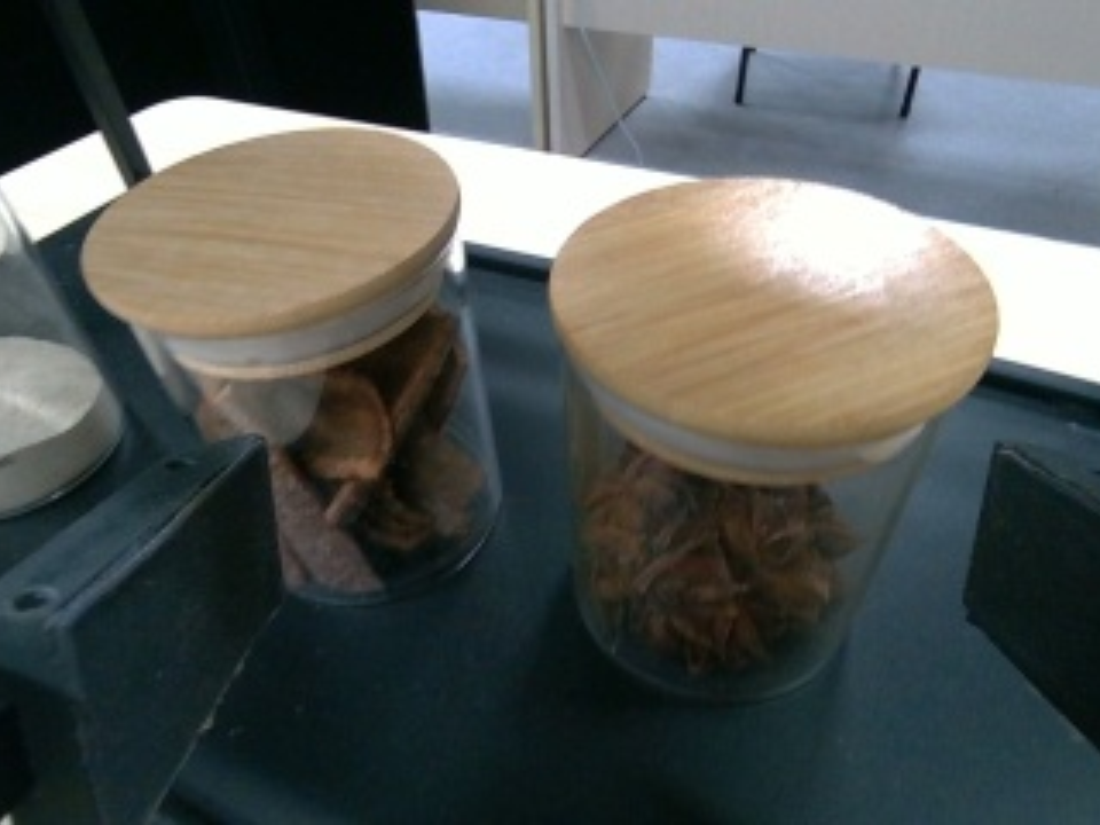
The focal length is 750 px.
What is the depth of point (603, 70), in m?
1.760
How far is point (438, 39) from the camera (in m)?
2.448
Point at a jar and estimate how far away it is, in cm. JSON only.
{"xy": [775, 314], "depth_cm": 11.1}
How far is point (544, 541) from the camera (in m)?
0.188
